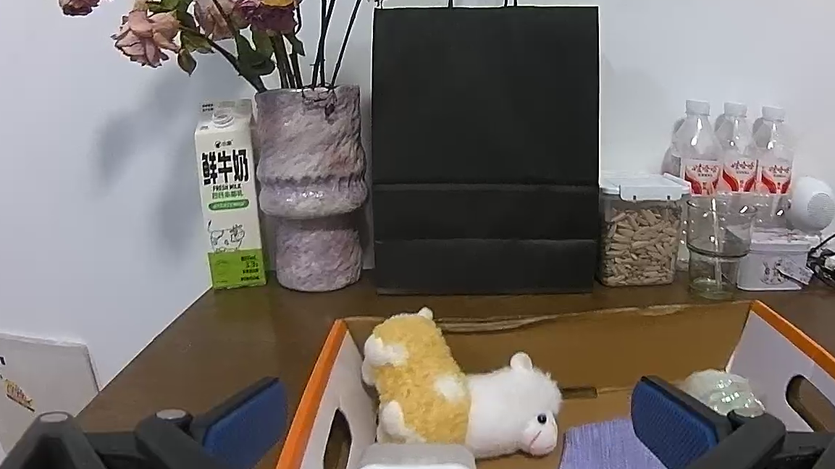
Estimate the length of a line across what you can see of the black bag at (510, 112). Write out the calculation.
True size ≈ 24.8 cm
Opposite edges: (372, 112), (597, 112)
Size in the image = 597 − 372 = 225 px
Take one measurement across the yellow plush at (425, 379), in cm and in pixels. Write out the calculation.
True size ≈ 5.4 cm
Opposite edges: (377, 392), (461, 371)
Size in the image = √((461 − 377)² + (392 − 371)²) = 87 px
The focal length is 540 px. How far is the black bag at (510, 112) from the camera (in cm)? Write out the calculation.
Distance = focal length × true size ÷ size in the image = 540 × 24.8 ÷ 225 = 59.5 cm
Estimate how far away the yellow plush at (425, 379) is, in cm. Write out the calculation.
Distance = focal length × true size ÷ size in the image = 540 × 5.4 ÷ 87 = 33.5 cm
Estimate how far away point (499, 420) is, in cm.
32.0
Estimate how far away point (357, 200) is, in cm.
61.8
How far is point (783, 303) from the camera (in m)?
0.562
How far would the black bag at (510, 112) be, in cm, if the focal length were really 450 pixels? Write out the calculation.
Distance = focal length × true size ÷ size in the image = 450 × 24.8 ÷ 225 = 49.6 cm
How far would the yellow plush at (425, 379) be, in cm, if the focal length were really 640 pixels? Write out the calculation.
Distance = focal length × true size ÷ size in the image = 640 × 5.4 ÷ 87 = 39.7 cm
